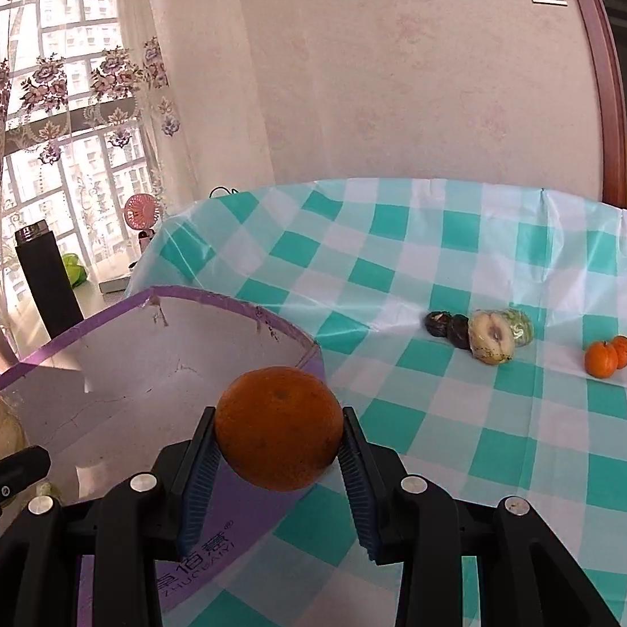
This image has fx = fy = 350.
Question: If the image were rotated a full 360 degrees, which side would the pink fan at <142, 209> be on, left or right?
Answer: Left.

Question: If you extend the line from the fruit at <278, 419> through the pink fan at <142, 209> beyond the pink fan at <142, 209>, does it keep heading left or right horizontally?
Answer: Left.

Question: If y increases upward from the bottom of the image, is the y of the fruit at <278, 419> minus the y of the pink fan at <142, 209> positive or negative?
Answer: Negative.

Question: Working up from the photo's lower edge, would the pink fan at <142, 209> be met sooner than the fruit at <278, 419>?
Answer: No.

Question: Would a sleeve tailored to the fruit at <278, 419> be too loose on the pink fan at <142, 209>?
Answer: No.

